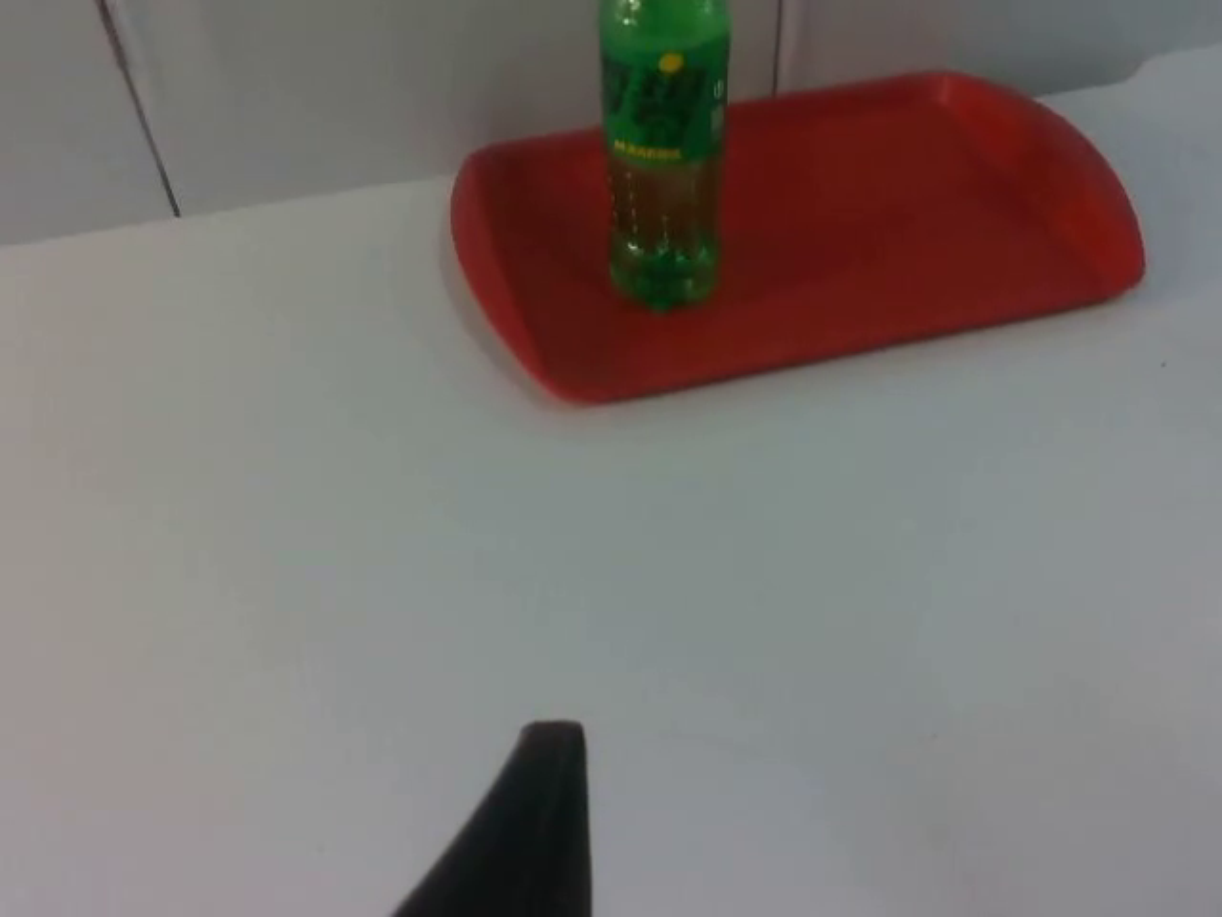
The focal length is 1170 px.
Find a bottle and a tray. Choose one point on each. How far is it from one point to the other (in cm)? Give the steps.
Bottle: at (663, 46), depth ≈ 54.0 cm
Tray: at (905, 209), depth ≈ 71.5 cm
Offset in the image plane ≈ 15.8 cm
Depth offset = 71.5 - 54.0 = 17.5 cm
Distance = sqrt(offset in the image plane^2 + depth offset^2) = sqrt(15.8^2 + 17.5^2) = 23.6 cm
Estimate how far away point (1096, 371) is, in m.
0.614
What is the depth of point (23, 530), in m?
0.554
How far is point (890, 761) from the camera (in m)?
0.459
